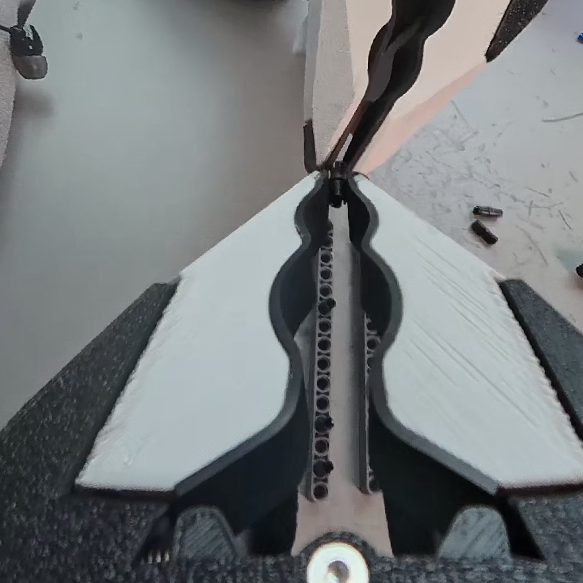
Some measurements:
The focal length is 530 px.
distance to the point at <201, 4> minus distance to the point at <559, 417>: 207 mm
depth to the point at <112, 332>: 89 mm
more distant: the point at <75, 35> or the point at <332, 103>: the point at <75, 35>
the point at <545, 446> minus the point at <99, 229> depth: -160 mm
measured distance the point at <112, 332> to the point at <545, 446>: 66 mm
